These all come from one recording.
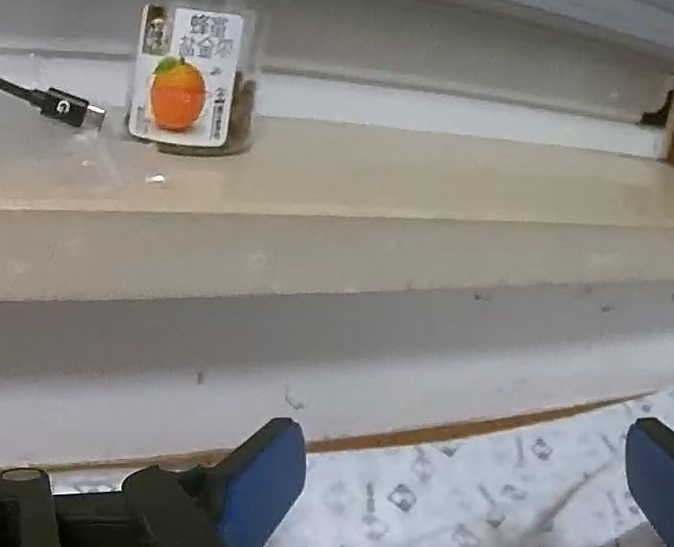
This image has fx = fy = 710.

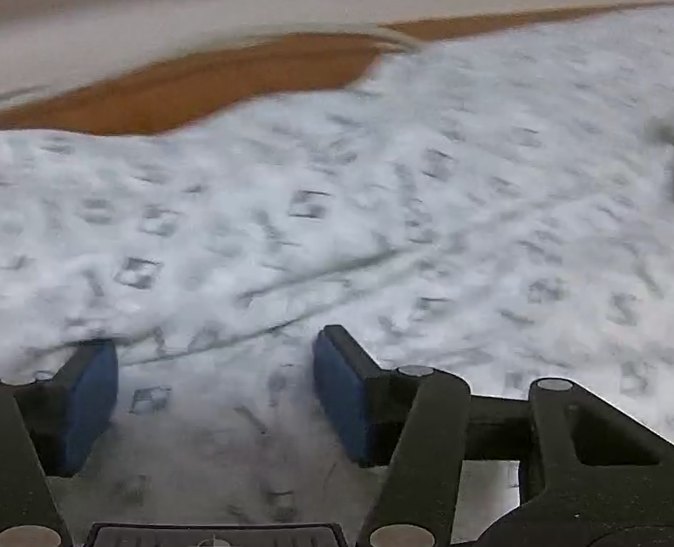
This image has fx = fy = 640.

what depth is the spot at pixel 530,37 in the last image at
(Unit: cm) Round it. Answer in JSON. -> {"answer_cm": 37}
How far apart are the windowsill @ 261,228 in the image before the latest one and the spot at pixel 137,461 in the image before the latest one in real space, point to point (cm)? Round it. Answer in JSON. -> {"answer_cm": 11}
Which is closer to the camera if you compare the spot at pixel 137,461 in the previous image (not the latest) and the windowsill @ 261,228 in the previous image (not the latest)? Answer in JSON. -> {"answer": "windowsill @ 261,228 in the previous image (not the latest)"}
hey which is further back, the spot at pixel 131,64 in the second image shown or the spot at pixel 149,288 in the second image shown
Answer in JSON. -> {"answer": "spot at pixel 131,64 in the second image shown"}
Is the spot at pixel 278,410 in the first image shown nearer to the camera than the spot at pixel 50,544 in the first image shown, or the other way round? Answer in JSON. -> {"answer": "spot at pixel 50,544 in the first image shown"}
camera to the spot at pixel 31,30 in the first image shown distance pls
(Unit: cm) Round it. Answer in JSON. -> {"answer_cm": 26}
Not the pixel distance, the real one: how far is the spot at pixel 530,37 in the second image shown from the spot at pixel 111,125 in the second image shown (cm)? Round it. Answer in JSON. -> {"answer_cm": 26}
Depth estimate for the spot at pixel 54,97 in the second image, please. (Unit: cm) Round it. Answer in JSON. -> {"answer_cm": 27}
